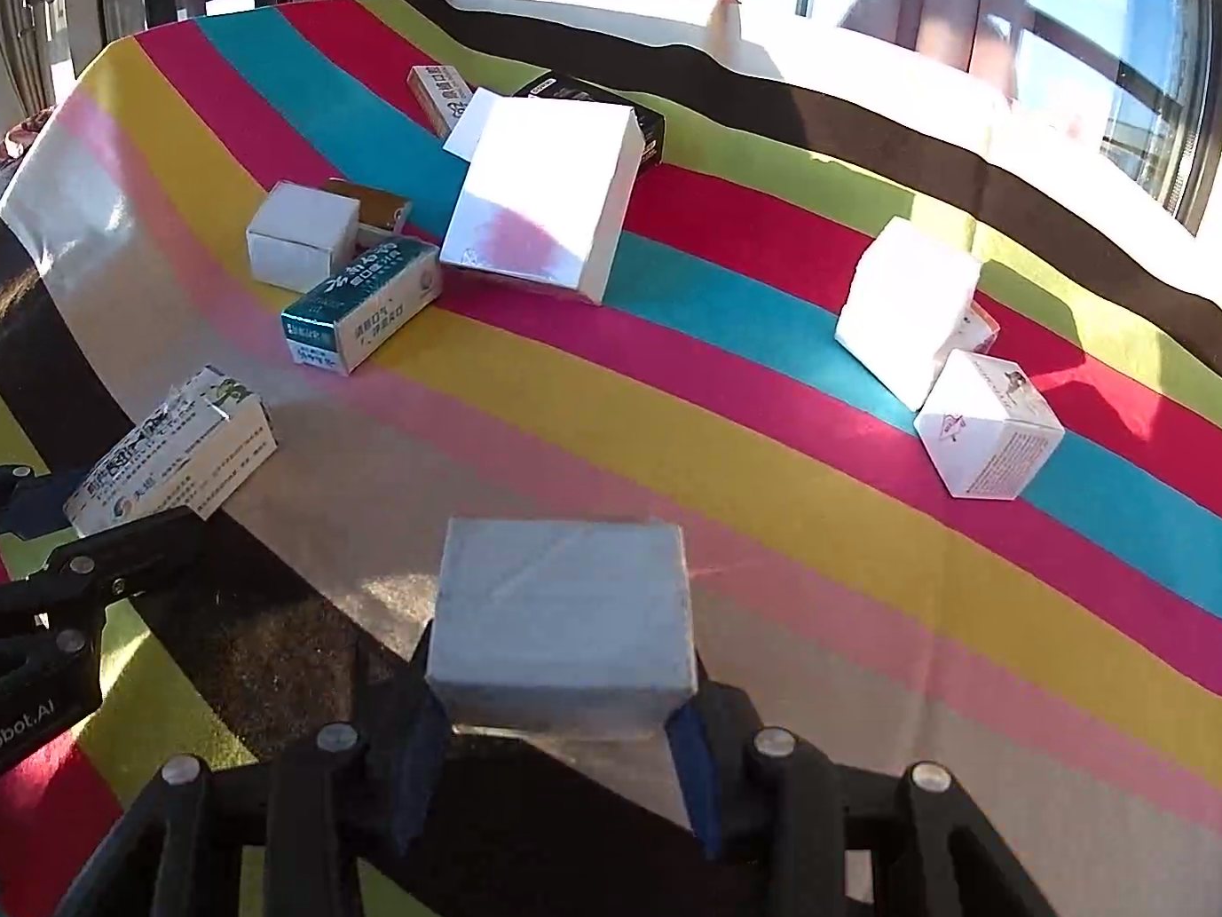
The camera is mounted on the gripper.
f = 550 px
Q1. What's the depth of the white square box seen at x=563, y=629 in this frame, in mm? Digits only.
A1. 88

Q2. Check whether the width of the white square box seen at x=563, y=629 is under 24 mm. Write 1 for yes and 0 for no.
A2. 0

